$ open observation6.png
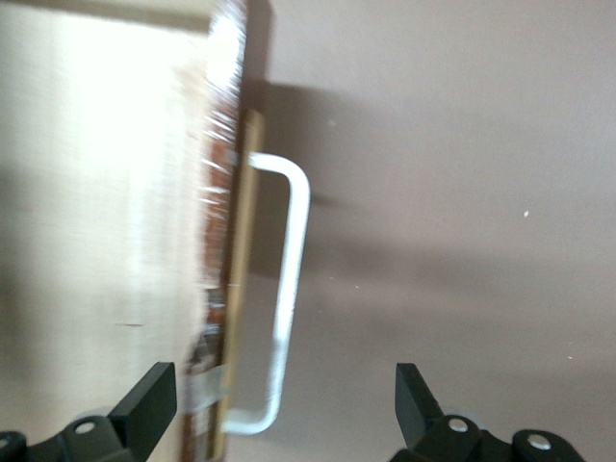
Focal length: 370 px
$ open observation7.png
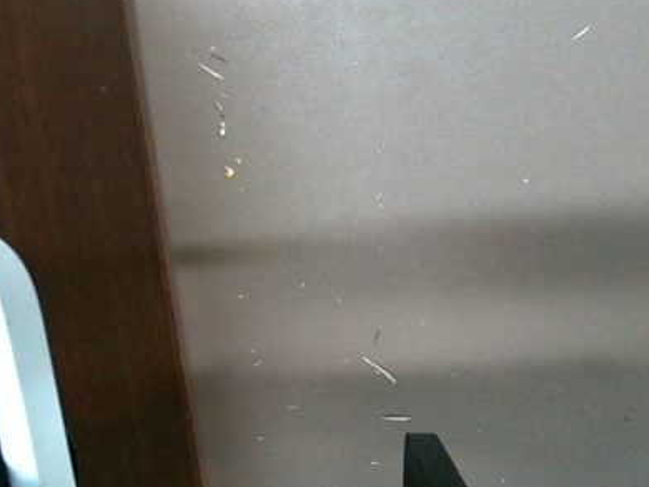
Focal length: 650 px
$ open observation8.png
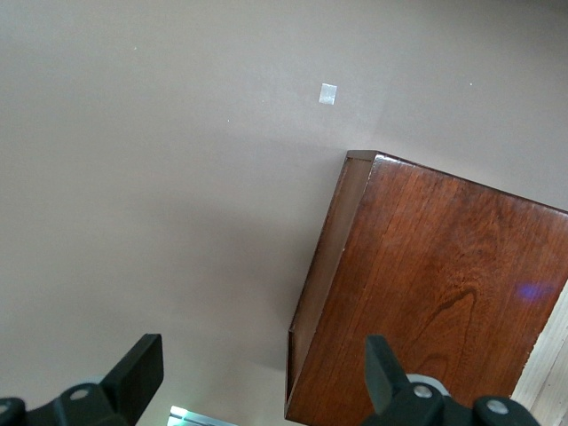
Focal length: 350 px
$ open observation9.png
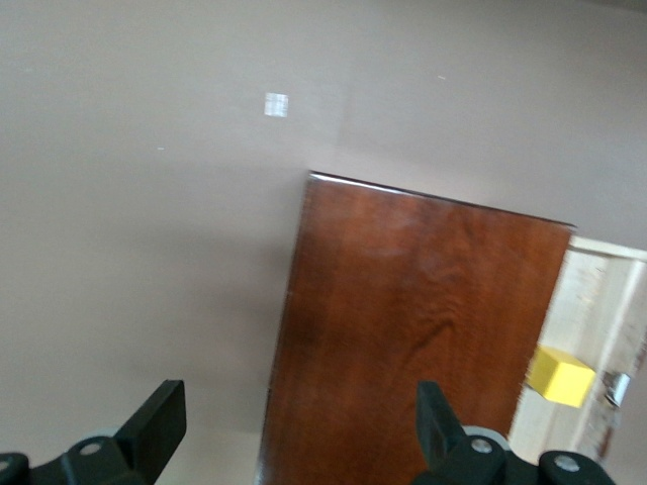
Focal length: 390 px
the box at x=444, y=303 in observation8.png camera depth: 15.5in
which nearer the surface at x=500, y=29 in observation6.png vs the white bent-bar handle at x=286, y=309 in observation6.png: the white bent-bar handle at x=286, y=309 in observation6.png
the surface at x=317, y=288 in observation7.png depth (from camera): 10.8in
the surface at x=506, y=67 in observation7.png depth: 9.7in
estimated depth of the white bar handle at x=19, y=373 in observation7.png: 4.9in
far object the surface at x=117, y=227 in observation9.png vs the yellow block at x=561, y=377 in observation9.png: the surface at x=117, y=227 in observation9.png
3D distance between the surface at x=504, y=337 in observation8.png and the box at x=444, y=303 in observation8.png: 3.4in
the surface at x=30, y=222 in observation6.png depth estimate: 9.3in
